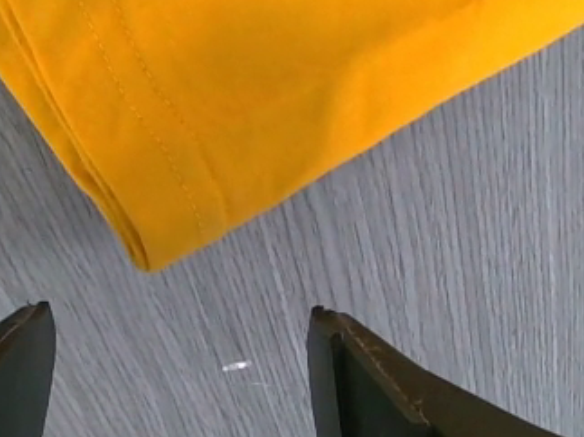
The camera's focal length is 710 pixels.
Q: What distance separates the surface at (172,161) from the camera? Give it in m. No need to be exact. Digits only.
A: 0.14
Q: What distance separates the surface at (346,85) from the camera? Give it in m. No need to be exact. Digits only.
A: 0.16
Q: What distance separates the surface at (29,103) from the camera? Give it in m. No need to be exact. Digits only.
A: 0.14
